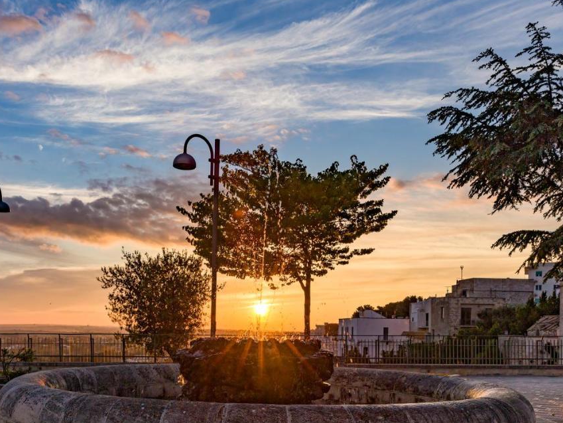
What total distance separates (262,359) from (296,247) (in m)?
20.3

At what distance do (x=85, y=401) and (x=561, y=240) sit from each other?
1232cm

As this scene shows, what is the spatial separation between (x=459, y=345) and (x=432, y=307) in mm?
37583

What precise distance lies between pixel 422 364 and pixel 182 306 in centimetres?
979

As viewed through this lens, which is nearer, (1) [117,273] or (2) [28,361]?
(2) [28,361]

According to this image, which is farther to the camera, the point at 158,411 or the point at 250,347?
the point at 250,347

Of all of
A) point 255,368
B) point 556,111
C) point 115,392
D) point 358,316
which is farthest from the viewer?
point 358,316

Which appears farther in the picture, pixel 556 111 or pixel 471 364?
pixel 471 364

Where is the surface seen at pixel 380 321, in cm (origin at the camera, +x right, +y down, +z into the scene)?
(997, 1107, 6136)

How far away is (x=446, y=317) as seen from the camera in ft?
183

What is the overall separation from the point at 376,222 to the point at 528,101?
1325cm

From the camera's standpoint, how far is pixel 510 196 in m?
16.6

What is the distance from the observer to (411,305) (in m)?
68.0

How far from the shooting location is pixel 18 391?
5.59 m

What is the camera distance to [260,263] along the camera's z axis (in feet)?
90.1

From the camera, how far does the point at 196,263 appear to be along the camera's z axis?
84.6ft

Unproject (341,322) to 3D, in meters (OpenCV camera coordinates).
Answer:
(6.61, 12.17, 66.97)

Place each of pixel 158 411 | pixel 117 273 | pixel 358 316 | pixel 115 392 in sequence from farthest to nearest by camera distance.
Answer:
pixel 358 316, pixel 117 273, pixel 115 392, pixel 158 411

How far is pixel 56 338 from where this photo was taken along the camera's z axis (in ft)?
66.4

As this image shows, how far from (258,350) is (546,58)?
1380 centimetres

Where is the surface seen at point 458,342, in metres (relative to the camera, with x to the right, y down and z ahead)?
(6.41, 4.77, 22.17)

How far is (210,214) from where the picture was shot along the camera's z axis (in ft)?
91.4

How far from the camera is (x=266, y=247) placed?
27246 millimetres
